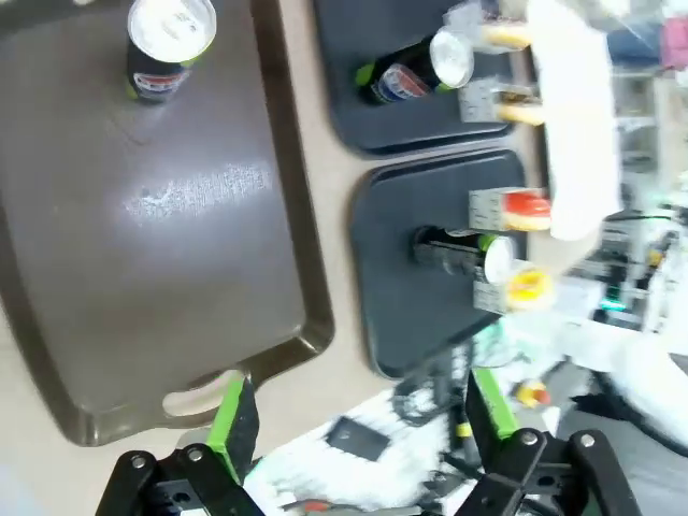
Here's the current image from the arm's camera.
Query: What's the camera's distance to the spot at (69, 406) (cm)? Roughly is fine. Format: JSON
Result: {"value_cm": 27}
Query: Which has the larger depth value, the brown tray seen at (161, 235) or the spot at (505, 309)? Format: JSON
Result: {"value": "spot at (505, 309)"}
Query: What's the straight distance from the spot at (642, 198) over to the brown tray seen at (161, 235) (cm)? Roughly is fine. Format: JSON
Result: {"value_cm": 244}
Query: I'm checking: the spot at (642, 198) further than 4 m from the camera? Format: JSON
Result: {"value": false}
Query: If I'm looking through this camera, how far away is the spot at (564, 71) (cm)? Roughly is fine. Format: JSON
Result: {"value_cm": 56}
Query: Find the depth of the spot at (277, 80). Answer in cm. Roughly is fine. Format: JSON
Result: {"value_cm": 33}
